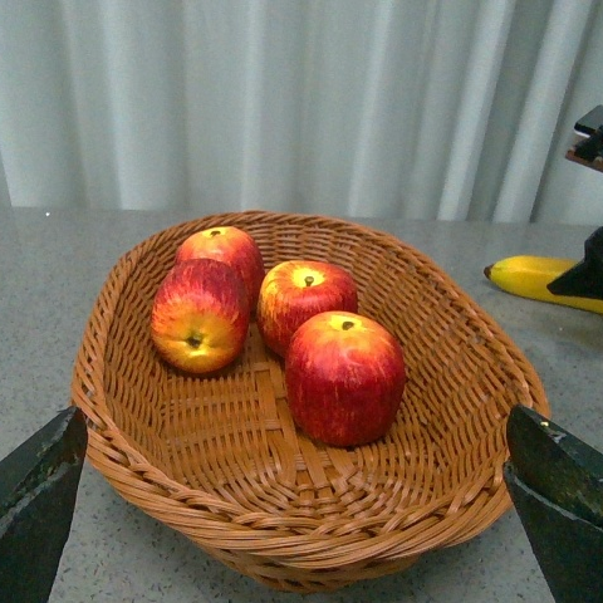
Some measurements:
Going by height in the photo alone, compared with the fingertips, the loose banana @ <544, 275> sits higher.
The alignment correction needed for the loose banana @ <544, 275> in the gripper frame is 26.7 centimeters to the right and 13.2 centimeters down.
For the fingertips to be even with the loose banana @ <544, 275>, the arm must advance 33.1 centimeters.
